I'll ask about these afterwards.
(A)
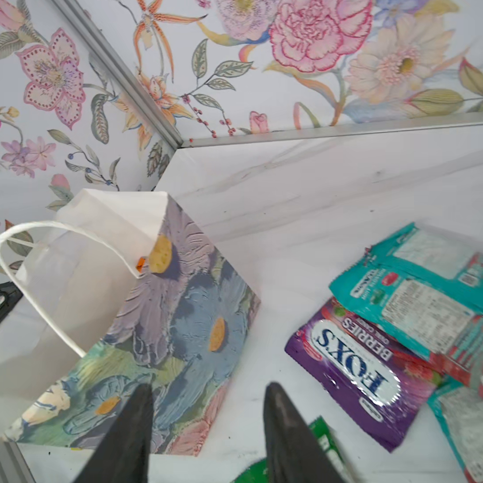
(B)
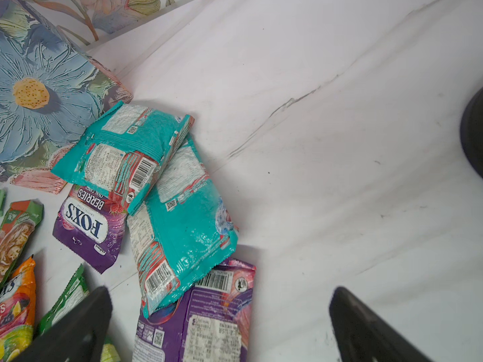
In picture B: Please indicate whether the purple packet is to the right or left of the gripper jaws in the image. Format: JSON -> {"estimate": "left"}
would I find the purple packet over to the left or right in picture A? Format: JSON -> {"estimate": "right"}
